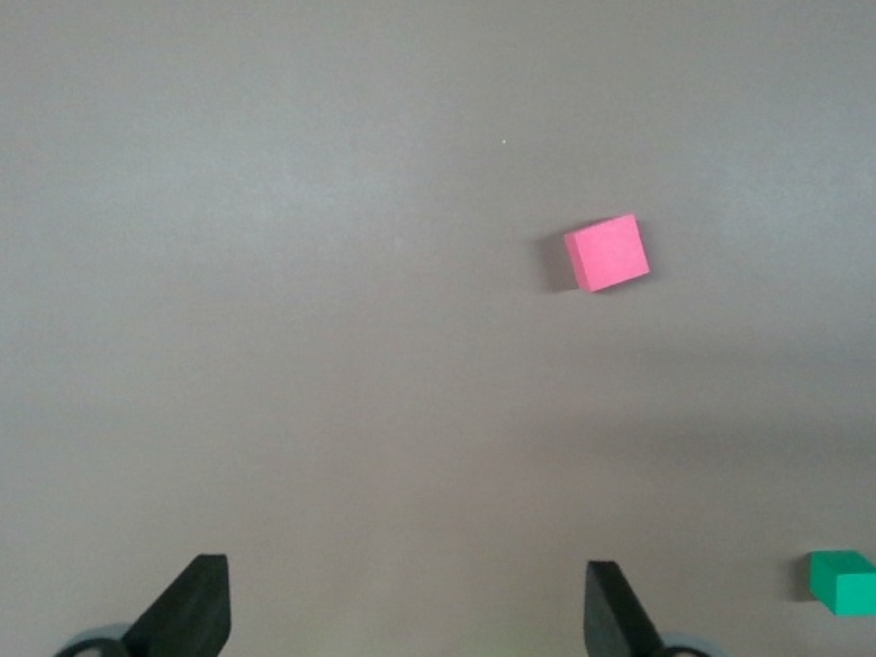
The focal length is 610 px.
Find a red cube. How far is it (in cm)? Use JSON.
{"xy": [607, 252], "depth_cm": 58.2}
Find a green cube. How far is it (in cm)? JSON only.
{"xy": [847, 582], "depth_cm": 64.2}
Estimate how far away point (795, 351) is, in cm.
64.9
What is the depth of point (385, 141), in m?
0.627
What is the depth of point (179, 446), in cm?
69.9
